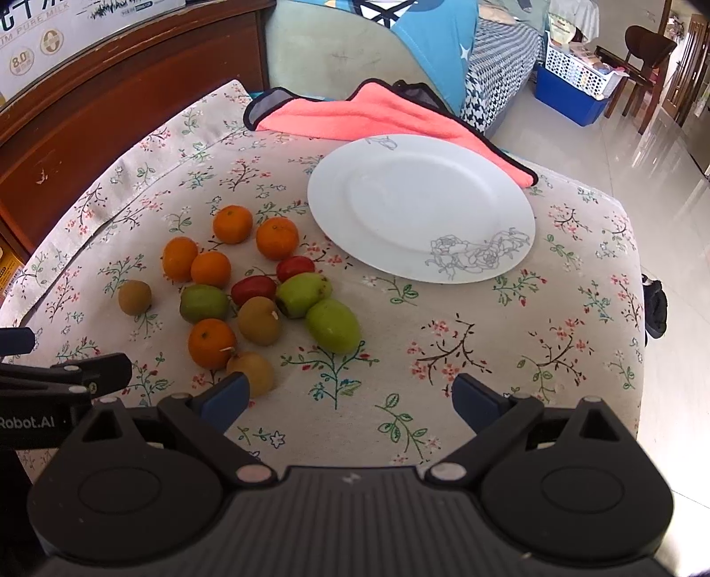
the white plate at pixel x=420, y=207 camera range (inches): 11.0
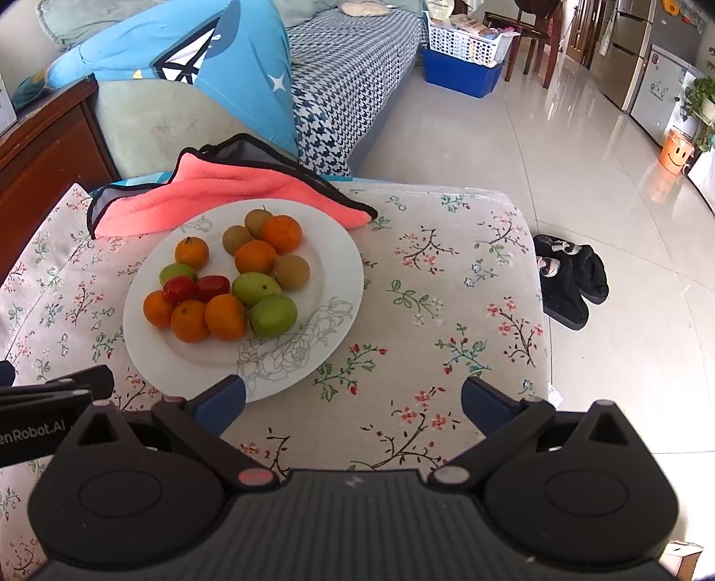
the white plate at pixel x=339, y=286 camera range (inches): 9.9
